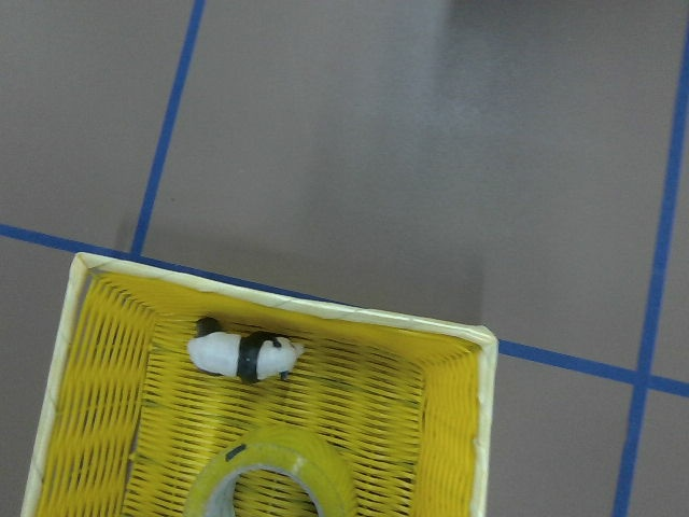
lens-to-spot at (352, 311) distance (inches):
12
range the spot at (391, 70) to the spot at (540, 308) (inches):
9
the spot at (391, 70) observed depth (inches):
16
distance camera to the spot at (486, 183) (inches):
15
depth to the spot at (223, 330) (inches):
15
